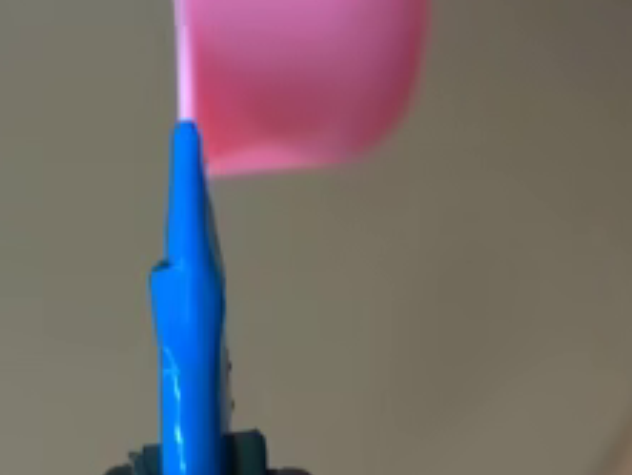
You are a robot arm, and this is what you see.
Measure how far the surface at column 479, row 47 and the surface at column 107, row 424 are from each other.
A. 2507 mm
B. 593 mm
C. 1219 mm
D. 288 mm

D

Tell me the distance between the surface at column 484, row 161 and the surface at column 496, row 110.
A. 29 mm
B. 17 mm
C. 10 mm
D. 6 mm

A

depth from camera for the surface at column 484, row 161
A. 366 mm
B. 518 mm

B

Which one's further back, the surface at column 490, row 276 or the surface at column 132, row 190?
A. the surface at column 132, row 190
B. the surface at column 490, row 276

B

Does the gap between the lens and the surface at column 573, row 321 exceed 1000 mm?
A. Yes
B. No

B

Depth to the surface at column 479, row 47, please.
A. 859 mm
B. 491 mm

B

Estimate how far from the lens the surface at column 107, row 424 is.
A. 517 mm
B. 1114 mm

A

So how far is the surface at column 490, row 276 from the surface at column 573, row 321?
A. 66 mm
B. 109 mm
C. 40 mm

A

